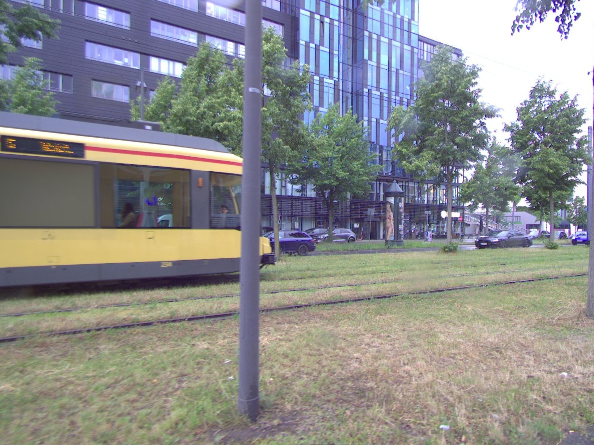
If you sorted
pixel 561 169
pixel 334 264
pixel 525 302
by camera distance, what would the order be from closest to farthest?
1. pixel 525 302
2. pixel 334 264
3. pixel 561 169

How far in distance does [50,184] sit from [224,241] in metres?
3.38

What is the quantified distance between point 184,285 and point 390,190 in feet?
78.2

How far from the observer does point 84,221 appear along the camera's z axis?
723cm

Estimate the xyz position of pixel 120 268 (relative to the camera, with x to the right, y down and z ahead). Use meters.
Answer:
(-3.49, 0.89, 7.55)

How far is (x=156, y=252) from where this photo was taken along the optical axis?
25.6 ft

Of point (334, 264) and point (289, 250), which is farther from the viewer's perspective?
point (334, 264)

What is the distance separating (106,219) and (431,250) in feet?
52.0

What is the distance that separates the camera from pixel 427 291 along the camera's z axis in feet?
24.4

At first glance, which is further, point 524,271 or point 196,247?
point 524,271

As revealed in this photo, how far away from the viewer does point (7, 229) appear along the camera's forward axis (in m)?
6.75

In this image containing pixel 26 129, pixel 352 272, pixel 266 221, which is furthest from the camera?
pixel 352 272

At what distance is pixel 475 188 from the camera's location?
123 ft

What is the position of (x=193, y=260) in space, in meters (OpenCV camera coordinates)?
(-2.24, 0.79, 8.14)

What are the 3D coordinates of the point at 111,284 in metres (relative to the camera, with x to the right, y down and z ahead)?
(-3.85, 1.25, 7.91)

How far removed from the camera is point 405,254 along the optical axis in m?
16.9

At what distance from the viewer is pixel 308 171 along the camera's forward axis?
2998 cm

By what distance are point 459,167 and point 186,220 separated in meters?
15.6

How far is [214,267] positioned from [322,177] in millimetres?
19784

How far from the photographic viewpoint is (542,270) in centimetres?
1028

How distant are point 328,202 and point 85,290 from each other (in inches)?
923

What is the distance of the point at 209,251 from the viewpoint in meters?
8.28

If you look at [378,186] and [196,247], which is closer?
[196,247]
